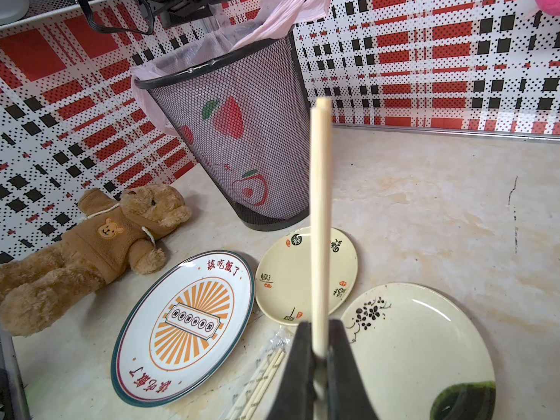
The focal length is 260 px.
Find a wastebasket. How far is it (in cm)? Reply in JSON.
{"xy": [232, 103], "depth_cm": 31.7}
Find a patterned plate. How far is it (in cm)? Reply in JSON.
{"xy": [184, 326], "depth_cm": 36.3}
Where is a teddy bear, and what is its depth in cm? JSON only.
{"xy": [29, 289], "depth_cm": 34.6}
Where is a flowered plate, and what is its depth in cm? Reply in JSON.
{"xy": [283, 270], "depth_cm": 39.2}
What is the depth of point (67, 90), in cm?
54.3
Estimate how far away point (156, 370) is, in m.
0.33
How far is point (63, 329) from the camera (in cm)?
42.8
